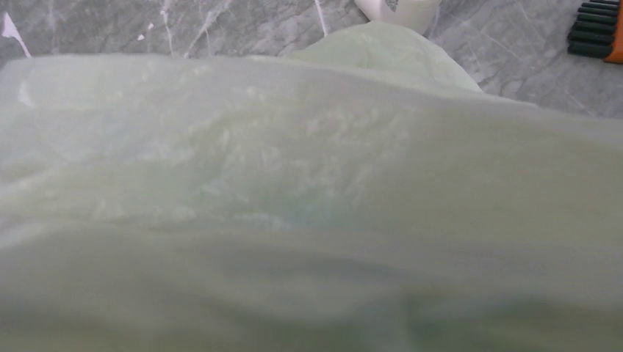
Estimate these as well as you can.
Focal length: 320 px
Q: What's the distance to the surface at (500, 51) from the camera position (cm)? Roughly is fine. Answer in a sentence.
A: Relative to the camera, the surface at (500, 51) sits at a depth of 21 cm.
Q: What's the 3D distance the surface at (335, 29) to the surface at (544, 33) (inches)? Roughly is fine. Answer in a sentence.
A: A string stretched from the surface at (335, 29) to the surface at (544, 33) would measure 6 in.
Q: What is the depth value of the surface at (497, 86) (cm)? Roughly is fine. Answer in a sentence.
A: The camera sees the surface at (497, 86) at a depth of 21 cm.
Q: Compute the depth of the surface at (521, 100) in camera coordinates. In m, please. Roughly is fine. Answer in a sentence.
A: The range from the camera to the surface at (521, 100) is 0.20 m.
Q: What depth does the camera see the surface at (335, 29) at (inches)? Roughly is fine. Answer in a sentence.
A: From where the picture was taken, the surface at (335, 29) is about 9 in away.
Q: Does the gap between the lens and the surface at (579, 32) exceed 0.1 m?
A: Yes
